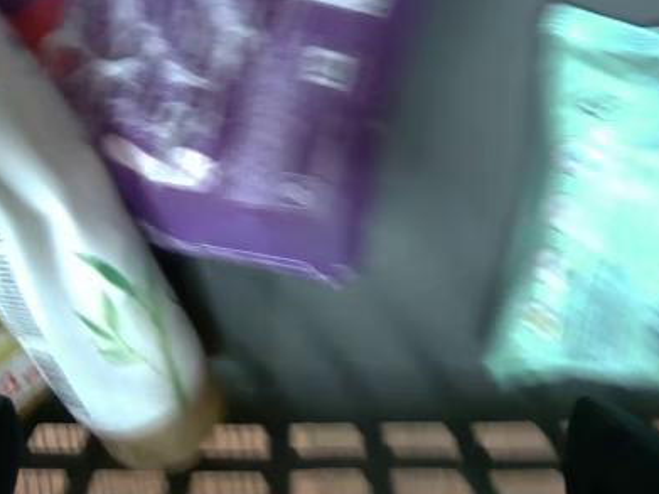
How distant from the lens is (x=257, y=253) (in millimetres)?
159

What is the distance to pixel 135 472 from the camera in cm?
19.4

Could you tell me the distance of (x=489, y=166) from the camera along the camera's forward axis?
0.20 meters

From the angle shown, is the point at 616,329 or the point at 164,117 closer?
the point at 164,117

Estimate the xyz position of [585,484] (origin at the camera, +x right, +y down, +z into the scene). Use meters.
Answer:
(0.038, 0.036, 0.086)

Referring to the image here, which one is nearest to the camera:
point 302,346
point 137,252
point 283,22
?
point 283,22

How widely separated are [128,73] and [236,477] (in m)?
0.14

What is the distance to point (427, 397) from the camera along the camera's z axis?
0.765ft

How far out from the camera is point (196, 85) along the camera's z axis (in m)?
0.13

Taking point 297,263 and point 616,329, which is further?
point 616,329

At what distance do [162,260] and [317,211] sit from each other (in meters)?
0.08

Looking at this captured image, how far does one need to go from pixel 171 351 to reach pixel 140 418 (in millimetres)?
28

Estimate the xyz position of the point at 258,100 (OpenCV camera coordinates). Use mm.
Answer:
(-18, -37, 137)

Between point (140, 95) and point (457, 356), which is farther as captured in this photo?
point (457, 356)

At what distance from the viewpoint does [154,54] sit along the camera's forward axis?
0.13 m

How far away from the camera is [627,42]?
0.618 feet

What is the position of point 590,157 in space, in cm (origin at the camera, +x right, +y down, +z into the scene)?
(8.8, -3.1, 19.3)

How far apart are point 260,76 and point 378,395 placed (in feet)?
0.48

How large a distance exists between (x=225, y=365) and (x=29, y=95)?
0.447 ft

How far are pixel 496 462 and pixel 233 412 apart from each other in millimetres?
103

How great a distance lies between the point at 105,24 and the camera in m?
0.13

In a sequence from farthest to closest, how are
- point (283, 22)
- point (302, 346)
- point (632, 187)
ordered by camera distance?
point (302, 346) → point (632, 187) → point (283, 22)

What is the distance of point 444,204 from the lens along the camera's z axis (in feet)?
0.67
